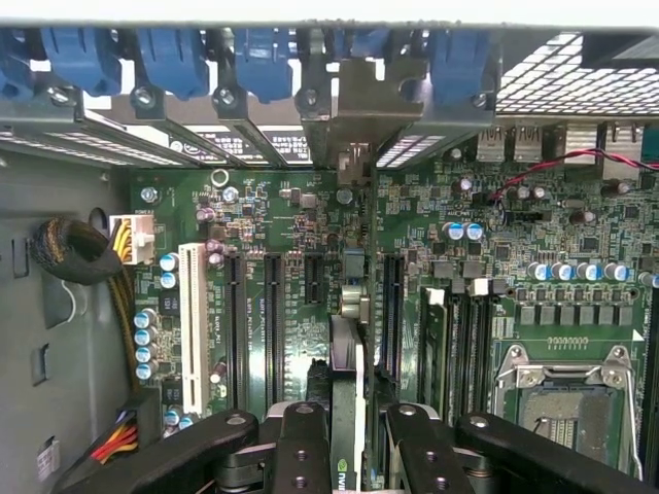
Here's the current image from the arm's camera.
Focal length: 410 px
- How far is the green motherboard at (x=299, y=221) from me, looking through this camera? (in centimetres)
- 20.9 centimetres
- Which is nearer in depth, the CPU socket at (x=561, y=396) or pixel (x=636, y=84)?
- pixel (x=636, y=84)
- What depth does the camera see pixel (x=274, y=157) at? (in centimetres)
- 17.7 centimetres
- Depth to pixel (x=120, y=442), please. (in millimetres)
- 186 millimetres
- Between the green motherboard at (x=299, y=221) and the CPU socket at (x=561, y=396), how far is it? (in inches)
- 6.7 inches
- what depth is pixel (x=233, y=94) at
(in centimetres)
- 9.7 centimetres
